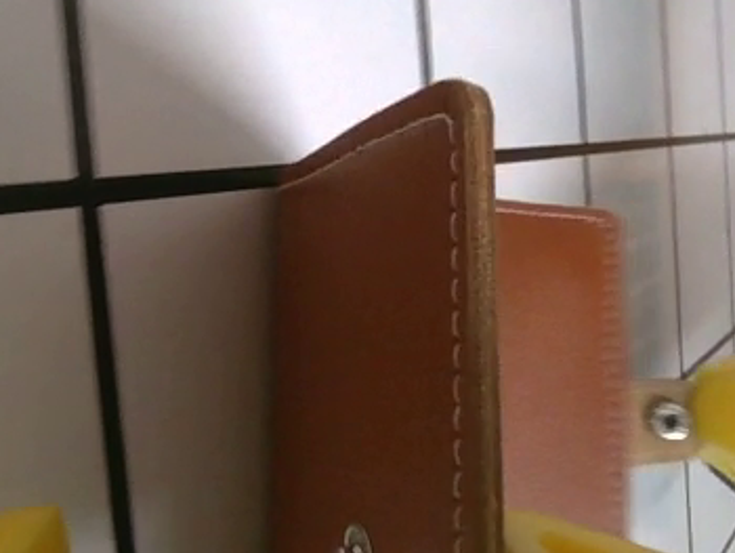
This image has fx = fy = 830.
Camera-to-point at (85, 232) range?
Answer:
11.3 cm
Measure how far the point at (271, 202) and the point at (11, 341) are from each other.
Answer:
5.7 cm
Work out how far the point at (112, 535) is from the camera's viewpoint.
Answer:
11.8 cm
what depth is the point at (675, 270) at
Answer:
36.4 cm
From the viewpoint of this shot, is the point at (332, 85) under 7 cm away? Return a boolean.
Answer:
false
